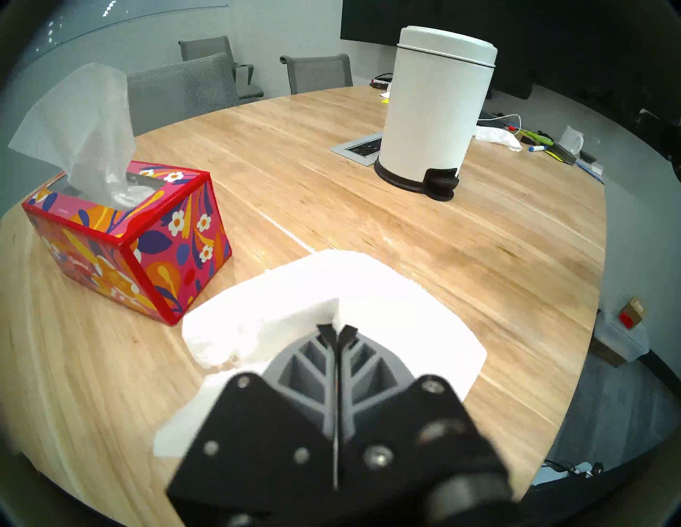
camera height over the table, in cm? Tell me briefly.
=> It's 24.8 cm up.
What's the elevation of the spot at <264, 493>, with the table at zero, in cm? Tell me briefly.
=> Its height is 18.5 cm.
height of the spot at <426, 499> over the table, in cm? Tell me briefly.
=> It's 18.9 cm up.
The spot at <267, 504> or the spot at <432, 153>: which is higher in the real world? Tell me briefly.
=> It's the spot at <267, 504>.
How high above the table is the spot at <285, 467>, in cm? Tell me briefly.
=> Its height is 18.2 cm.
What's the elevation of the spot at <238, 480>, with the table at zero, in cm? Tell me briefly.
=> It's 18.3 cm up.
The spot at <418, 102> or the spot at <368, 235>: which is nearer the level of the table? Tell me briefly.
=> It's the spot at <368, 235>.
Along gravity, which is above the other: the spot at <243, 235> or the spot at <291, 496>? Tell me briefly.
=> It's the spot at <291, 496>.
